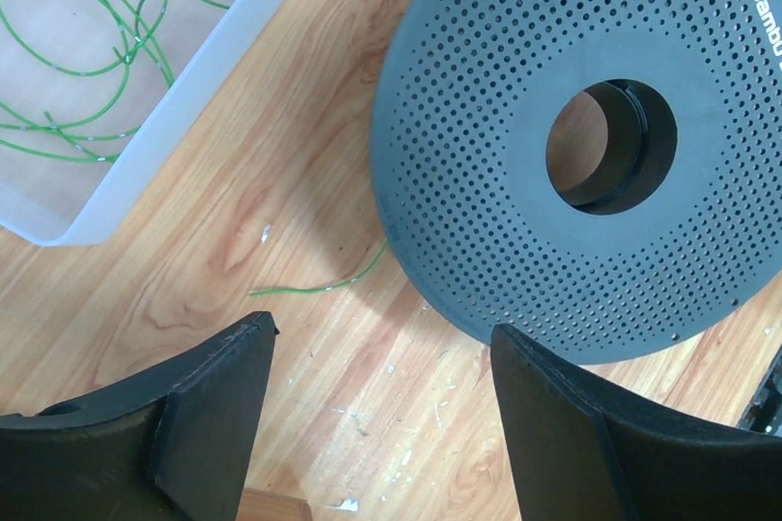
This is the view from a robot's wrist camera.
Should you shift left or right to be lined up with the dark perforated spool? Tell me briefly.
To center on the dark perforated spool, the arm must translate right.
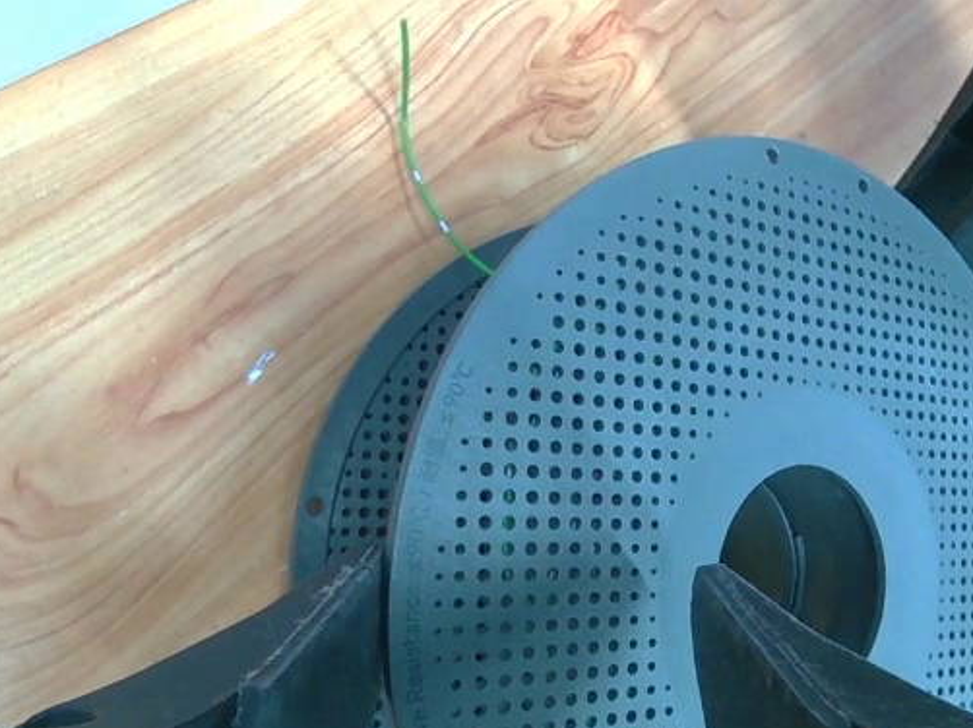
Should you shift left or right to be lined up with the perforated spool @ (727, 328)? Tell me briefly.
To center on the perforated spool @ (727, 328), the arm must translate right.
